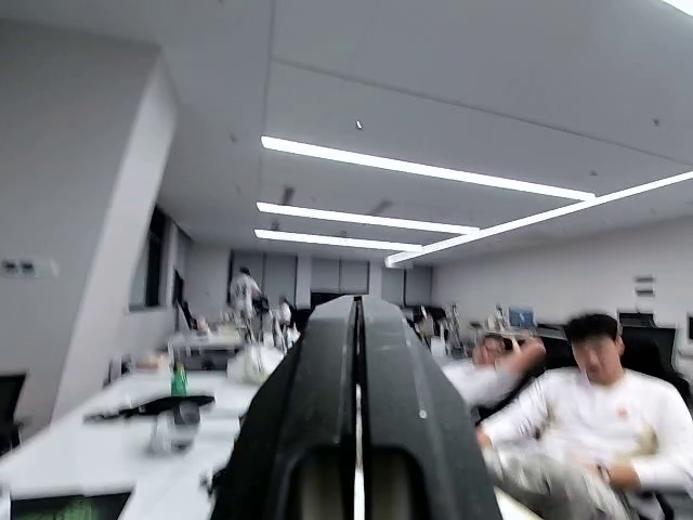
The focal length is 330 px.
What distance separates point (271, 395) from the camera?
64mm

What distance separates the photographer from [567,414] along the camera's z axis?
127.6 centimetres

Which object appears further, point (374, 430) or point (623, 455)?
point (623, 455)

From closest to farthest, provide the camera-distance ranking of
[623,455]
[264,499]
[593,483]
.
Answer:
[264,499]
[593,483]
[623,455]

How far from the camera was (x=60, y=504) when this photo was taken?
66.0cm

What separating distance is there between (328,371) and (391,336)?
1.6cm

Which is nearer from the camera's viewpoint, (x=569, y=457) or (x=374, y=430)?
(x=374, y=430)

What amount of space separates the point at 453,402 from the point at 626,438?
1.496 meters

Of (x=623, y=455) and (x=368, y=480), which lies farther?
(x=623, y=455)

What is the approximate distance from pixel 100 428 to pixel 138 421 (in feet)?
0.343

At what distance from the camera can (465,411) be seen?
0.062 m

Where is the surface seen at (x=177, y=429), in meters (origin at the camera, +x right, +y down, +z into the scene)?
(-0.492, 0.404, 0.917)

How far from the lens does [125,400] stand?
1.291 meters

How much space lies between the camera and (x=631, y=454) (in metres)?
1.098

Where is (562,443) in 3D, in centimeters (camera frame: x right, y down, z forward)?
(77.9, 59.4, 122.8)

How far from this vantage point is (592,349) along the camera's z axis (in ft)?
4.104

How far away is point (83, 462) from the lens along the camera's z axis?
0.840 metres

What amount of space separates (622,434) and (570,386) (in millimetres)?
235

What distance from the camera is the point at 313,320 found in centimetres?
7.9

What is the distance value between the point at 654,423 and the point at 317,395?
5.051 feet

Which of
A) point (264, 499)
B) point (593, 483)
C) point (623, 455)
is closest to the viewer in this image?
point (264, 499)

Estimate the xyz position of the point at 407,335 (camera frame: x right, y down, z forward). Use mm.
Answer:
(12, 11, 73)

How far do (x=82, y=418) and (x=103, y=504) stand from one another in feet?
1.974
